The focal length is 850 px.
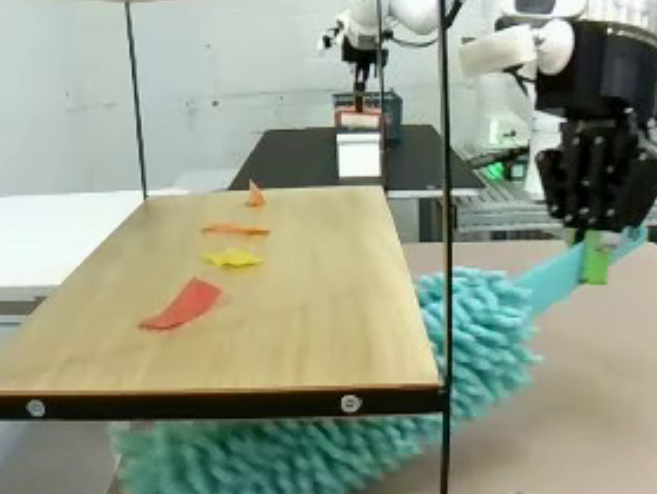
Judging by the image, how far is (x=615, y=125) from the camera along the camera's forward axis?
0.581 metres

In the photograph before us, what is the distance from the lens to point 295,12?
3431 mm

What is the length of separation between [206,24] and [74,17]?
0.546m

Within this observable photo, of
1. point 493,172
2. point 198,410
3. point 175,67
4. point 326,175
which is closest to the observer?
point 198,410

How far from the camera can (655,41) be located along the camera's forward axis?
1.901 feet

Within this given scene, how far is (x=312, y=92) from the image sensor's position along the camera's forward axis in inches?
138.59

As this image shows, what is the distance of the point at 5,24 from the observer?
2.515 m

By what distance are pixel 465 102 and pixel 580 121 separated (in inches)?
93.70

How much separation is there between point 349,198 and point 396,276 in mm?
198

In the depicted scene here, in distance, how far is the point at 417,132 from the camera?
2.596m

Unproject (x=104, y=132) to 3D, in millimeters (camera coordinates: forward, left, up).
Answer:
(3400, 909, 475)

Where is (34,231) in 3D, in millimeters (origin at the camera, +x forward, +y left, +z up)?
(1287, 461, 26)

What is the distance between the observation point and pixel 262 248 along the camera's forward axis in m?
0.519

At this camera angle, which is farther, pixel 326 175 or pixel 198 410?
pixel 326 175

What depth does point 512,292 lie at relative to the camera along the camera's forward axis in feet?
1.818

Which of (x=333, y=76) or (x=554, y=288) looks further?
(x=333, y=76)

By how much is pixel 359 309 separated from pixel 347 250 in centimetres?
11.0

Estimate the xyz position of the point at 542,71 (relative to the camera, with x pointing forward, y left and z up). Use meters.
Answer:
(0.589, -0.154, 0.124)

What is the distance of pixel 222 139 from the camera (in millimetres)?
3560

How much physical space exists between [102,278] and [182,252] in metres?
0.063

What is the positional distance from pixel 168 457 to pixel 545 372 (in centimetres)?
37.3

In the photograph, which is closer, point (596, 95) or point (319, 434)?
point (319, 434)

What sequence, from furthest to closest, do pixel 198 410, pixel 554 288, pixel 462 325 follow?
pixel 554 288 > pixel 462 325 > pixel 198 410
